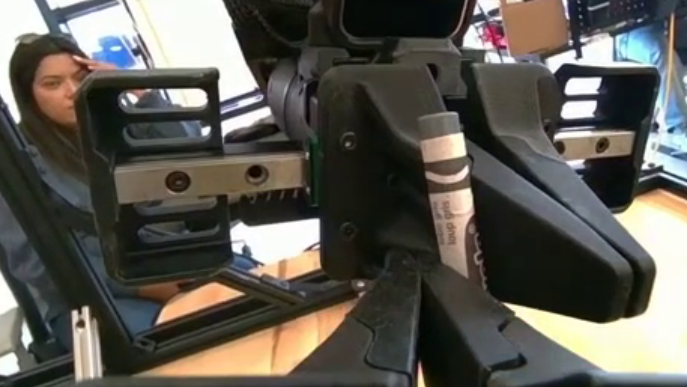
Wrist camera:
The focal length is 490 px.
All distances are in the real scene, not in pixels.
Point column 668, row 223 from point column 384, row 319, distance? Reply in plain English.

The direct distance between point column 668, row 223 and point column 384, row 319 works out to 582 mm.

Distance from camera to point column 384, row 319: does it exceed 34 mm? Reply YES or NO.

YES

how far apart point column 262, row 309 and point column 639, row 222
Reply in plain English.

The 3D distance between point column 262, row 309 and point column 639, row 222 comes to 473 mm.

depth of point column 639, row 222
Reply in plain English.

From where the picture was taken, point column 639, row 222 is about 548 mm away.

